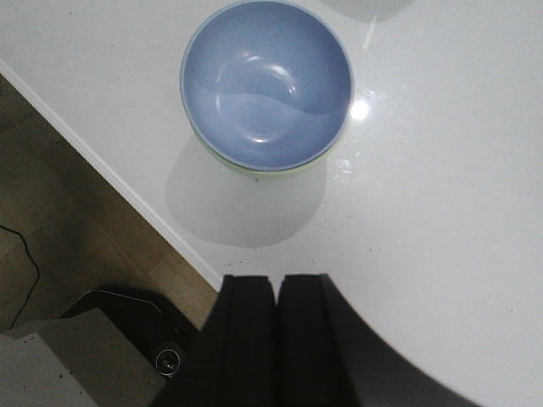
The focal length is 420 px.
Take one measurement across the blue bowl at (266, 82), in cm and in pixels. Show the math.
Real size: about 13.5 cm
Edges: (181, 86), (351, 86)
Apparent size = 351 - 181 = 170 px
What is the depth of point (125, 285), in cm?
103.3
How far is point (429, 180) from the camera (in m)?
0.379
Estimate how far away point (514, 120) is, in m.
0.400
